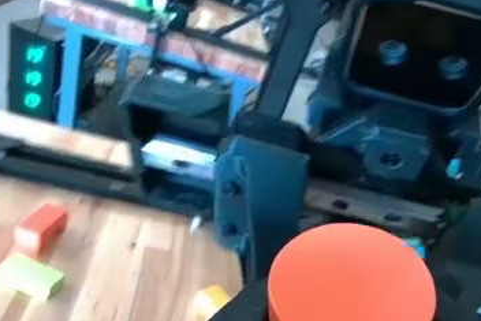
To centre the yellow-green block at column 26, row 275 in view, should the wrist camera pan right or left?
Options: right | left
left
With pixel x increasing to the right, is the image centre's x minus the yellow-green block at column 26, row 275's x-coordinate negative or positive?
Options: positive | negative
positive
